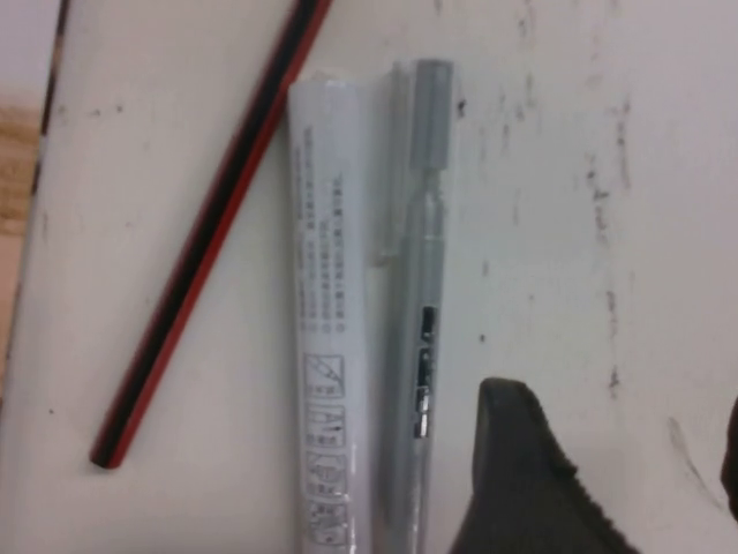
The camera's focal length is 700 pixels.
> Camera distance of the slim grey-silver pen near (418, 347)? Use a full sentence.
Seen from the camera, the slim grey-silver pen near (418, 347) lies at a depth of 15 cm.
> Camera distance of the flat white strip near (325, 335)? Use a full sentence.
Seen from the camera, the flat white strip near (325, 335) lies at a depth of 14 cm.
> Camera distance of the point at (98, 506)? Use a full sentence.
Seen from the camera, the point at (98, 506) lies at a depth of 16 cm.
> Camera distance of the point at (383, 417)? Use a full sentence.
Seen from the camera, the point at (383, 417) lies at a depth of 15 cm.
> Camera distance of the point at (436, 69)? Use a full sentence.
Seen from the camera, the point at (436, 69) lies at a depth of 14 cm.
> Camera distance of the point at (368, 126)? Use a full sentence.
Seen from the camera, the point at (368, 126) lies at a depth of 15 cm.
